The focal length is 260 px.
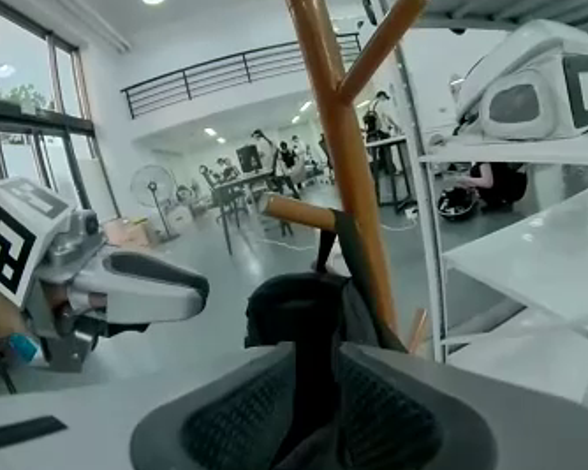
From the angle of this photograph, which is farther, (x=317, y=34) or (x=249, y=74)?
(x=249, y=74)

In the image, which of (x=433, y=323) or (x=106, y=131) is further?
(x=106, y=131)

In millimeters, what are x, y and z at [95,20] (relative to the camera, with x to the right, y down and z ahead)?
(-3776, -3877, 3426)

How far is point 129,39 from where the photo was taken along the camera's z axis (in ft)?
14.364

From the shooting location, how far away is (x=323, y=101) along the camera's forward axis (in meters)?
0.204

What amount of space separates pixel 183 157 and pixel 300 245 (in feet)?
12.456

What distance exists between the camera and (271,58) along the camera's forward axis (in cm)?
504.0

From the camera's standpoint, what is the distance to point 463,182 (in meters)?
2.021

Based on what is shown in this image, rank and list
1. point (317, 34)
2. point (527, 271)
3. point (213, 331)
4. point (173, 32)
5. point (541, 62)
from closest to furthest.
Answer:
1. point (317, 34)
2. point (541, 62)
3. point (527, 271)
4. point (213, 331)
5. point (173, 32)

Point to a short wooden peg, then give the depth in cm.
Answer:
[296,215], 19.4 cm

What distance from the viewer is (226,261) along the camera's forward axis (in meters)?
2.735

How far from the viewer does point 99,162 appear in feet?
14.703

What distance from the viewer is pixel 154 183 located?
4681 millimetres

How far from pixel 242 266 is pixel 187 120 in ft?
13.242

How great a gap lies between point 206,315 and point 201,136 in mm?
4373

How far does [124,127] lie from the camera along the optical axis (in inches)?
186.68

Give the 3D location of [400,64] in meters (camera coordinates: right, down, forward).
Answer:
(0.299, -0.485, 0.632)

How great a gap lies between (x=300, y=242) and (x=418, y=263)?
129.4 centimetres
